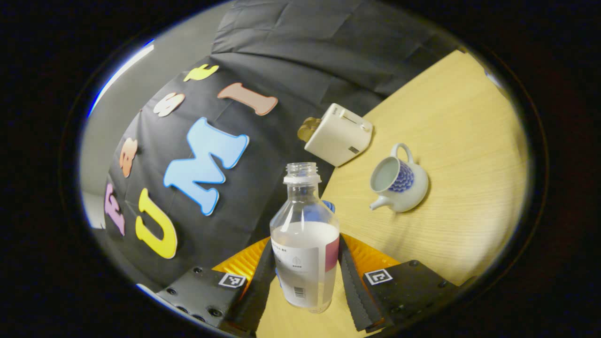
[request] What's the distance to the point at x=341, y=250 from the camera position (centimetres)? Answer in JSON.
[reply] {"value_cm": 11}
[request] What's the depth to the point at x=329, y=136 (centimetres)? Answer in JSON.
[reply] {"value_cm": 45}
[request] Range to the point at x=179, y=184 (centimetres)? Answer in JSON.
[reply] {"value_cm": 49}
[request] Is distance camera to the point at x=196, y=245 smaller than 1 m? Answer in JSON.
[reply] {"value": true}
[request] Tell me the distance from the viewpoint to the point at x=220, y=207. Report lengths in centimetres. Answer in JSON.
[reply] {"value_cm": 52}
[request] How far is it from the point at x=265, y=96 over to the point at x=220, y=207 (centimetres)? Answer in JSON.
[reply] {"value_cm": 65}
